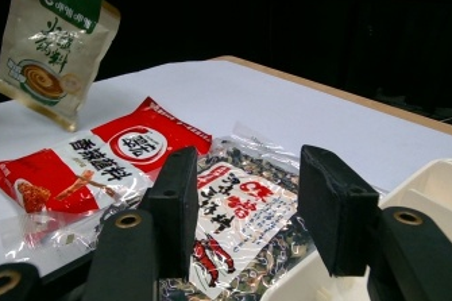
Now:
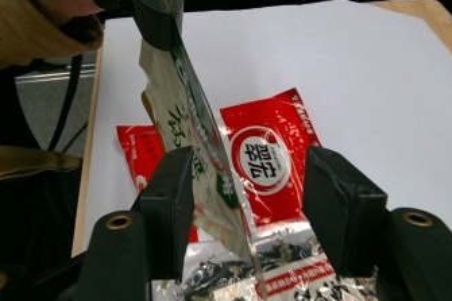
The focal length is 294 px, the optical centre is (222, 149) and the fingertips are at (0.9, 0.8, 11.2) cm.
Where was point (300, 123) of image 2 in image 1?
[163, 116]
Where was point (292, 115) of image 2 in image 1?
[155, 114]
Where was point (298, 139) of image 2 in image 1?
[165, 125]
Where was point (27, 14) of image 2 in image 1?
out of view
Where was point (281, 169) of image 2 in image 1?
[158, 143]
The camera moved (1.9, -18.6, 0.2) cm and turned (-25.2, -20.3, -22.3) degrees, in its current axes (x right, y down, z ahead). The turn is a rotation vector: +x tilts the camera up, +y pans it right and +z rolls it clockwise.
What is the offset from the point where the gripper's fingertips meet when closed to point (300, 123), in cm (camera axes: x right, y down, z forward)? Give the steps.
In image 1: (163, 116)
Lens distortion: small
Without the rotation = (163, 116) rotated by (25.2, 20.3, 22.3) degrees = (315, -33)
Shift in y = -33 - 123 = -156 px
Pixels from centre = -33 - 149 = -182 px
Depth = (focal length · move down - pixels from centre · move ahead) / shift = (294 · (-18.6) - (-182) · 0.2) / (-156) = (-5468.4 - (-36.4)) / (-156) = -5432 / (-156) = 34.8 cm
Right of the camera = (x - centre x) · depth / focal length = (300 - 222) · 34.8 / 294 = 9.2 cm
Down from the camera = (y - centre y) · depth / focal length = (123 - 149) · 34.8 / 294 = -3.1 cm
From the fingertips = (right, down, depth) - fingertips = (9.2, -3.1, 34.8) - (0.9, 0.8, 11.2) = (8.3, -3.9, 23.6) cm
Would the fingertips close on that exact spot? no
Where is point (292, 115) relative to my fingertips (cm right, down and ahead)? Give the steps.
In image 1: (155, 114)
Lens distortion: small
Without the rotation = (155, 114) rotated by (25.2, 20.3, 22.3) degrees = (307, -38)
Shift in y = -38 - 115 = -153 px
Pixels from centre = -38 - 149 = -187 px
Depth = (focal length · move down - pixels from centre · move ahead) / shift = (294 · (-18.6) - (-187) · 0.2) / (-153) = (-5468.4 - (-37.4)) / (-153) = -5431 / (-153) = 35.5 cm
Right of the camera = (x - centre x) · depth / focal length = (292 - 222) · 35.5 / 294 = 8.5 cm
Down from the camera = (y - centre y) · depth / focal length = (115 - 149) · 35.5 / 294 = -4.1 cm
From the fingertips = (right, down, depth) - fingertips = (8.5, -4.1, 35.5) - (0.9, 0.8, 11.2) = (7.6, -4.9, 24.3) cm
Would the fingertips close on that exact spot? no
